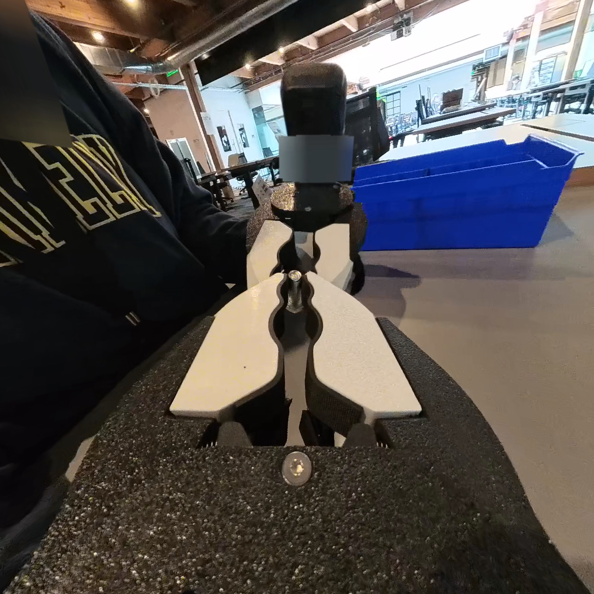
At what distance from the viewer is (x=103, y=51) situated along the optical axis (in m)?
3.842

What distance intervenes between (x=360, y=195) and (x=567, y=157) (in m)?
0.216

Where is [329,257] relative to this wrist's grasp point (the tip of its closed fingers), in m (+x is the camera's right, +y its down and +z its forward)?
(0.023, -0.017, 0.033)

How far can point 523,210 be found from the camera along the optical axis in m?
0.285

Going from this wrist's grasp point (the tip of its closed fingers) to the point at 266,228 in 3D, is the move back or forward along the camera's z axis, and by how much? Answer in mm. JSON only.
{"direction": "forward", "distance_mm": 59}

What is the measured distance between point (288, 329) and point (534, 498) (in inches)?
8.20

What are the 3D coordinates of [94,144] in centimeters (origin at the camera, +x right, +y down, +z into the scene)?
(-19.8, -15.0, 24.4)

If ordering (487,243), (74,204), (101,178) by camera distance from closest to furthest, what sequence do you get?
1. (74,204)
2. (101,178)
3. (487,243)

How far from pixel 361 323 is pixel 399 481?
51 mm

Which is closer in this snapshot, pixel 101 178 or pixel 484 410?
pixel 484 410

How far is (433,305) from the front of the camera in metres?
0.257

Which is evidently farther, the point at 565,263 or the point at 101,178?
the point at 565,263

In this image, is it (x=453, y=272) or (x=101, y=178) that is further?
(x=453, y=272)

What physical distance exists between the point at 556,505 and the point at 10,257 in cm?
35.5

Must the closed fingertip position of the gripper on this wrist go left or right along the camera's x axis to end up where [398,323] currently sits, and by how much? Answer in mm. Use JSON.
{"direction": "right", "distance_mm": 99}

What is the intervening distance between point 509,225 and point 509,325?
159 millimetres

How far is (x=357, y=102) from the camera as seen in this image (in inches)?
49.84

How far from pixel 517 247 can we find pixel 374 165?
0.305 metres

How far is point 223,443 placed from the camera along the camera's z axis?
55 millimetres

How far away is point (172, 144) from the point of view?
94.35 inches

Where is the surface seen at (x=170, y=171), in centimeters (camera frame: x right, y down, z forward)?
(-18.0, -17.8, 35.4)

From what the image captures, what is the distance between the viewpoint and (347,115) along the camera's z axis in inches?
51.49

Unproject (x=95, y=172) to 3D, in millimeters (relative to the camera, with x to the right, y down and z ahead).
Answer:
(-188, -116, 232)

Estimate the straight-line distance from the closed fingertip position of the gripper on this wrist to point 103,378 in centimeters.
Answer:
22.4

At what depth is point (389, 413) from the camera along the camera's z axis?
6.2 cm

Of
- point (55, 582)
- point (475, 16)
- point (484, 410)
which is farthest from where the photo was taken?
point (475, 16)

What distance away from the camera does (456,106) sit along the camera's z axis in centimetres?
364.4
